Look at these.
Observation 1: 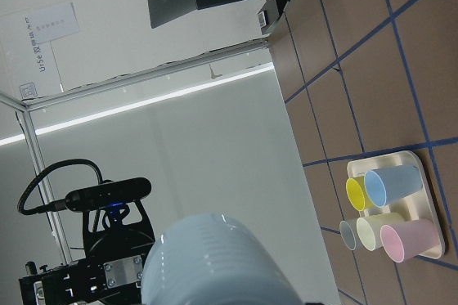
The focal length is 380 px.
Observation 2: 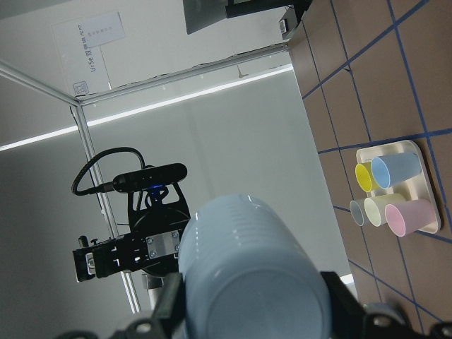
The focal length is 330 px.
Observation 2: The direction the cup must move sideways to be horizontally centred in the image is left.
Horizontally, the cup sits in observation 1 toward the right.
